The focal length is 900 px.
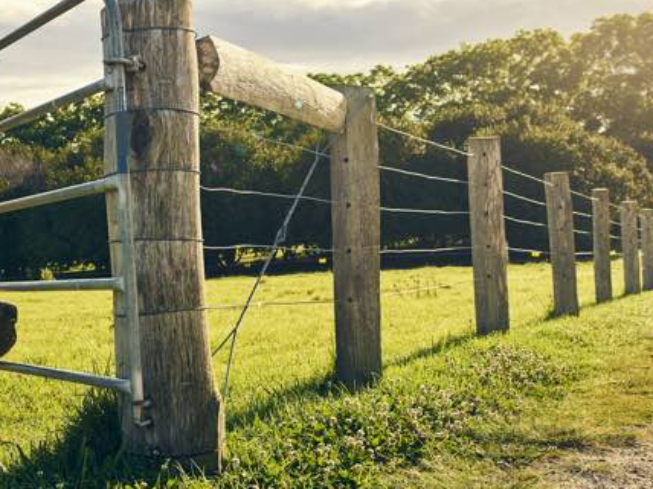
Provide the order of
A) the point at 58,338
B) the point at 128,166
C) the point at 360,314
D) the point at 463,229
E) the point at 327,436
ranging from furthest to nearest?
1. the point at 463,229
2. the point at 58,338
3. the point at 360,314
4. the point at 327,436
5. the point at 128,166

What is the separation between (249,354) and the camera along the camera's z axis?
8277 millimetres

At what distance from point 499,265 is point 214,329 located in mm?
3614

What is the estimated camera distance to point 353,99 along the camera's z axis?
19.6 feet

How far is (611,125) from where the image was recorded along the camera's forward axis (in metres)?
60.3

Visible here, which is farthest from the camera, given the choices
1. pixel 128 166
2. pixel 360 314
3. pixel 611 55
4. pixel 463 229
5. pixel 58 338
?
pixel 611 55

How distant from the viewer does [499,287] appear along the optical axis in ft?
28.2

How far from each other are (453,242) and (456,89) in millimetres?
31758

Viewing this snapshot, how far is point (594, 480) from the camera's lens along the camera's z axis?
4.09 meters

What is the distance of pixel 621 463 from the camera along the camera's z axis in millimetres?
4389

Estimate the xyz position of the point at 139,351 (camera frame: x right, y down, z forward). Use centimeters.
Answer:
(-72, 41, 344)

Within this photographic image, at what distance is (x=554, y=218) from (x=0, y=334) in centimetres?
832

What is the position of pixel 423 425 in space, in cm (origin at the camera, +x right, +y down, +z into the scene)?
(50, 93, 468)

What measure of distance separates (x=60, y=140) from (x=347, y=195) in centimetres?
5766

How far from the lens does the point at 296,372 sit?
644 centimetres

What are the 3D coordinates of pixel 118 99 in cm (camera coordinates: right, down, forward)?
(-81, -56, 345)

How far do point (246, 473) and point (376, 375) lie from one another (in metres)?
2.27

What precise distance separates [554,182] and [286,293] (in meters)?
6.36

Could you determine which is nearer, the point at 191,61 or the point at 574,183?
the point at 191,61

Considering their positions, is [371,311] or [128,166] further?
[371,311]

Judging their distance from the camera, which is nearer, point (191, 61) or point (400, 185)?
point (191, 61)

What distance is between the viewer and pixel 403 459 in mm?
4205

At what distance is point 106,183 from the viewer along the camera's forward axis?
339cm
